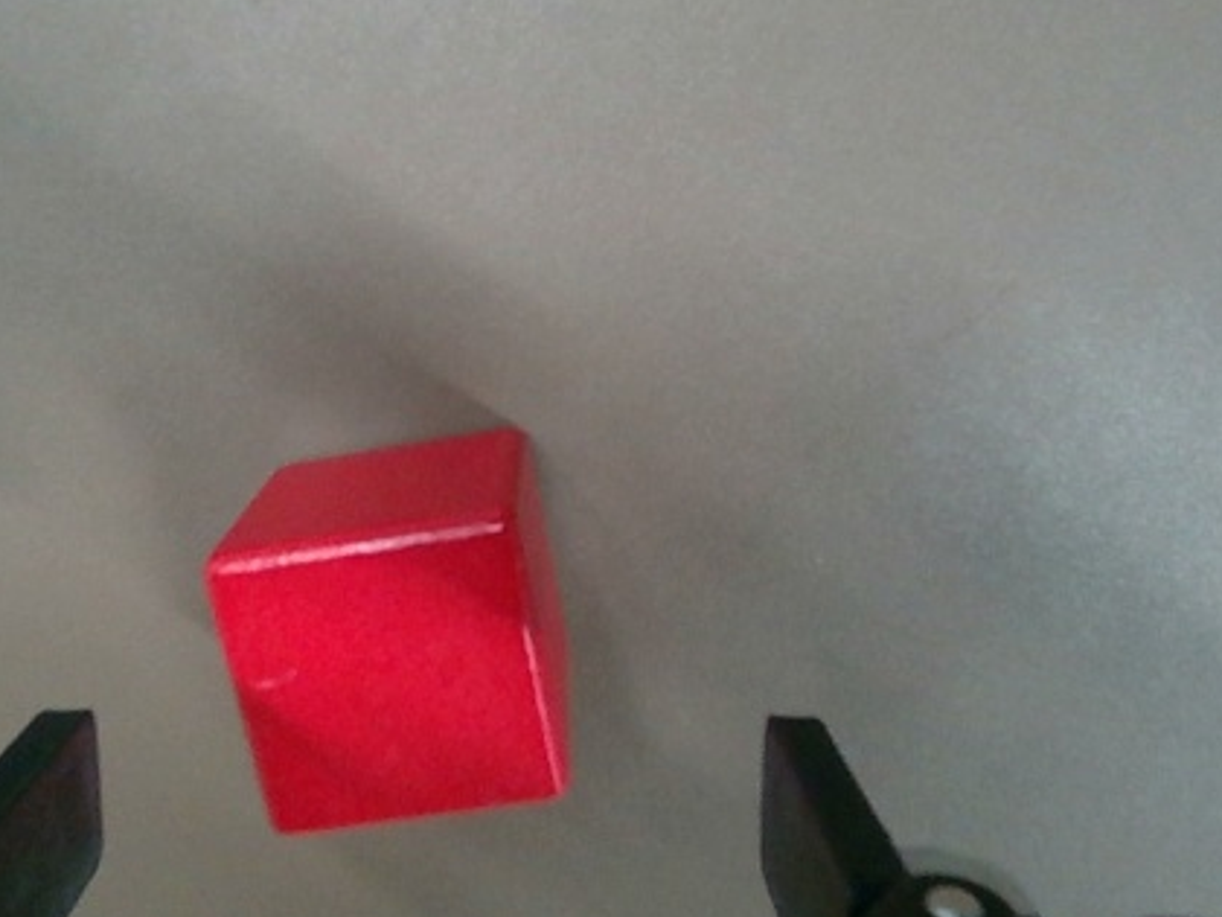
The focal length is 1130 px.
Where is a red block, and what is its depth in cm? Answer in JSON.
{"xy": [397, 636], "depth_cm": 17.1}
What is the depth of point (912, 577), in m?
0.22
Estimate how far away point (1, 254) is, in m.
0.21
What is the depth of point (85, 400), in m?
0.22
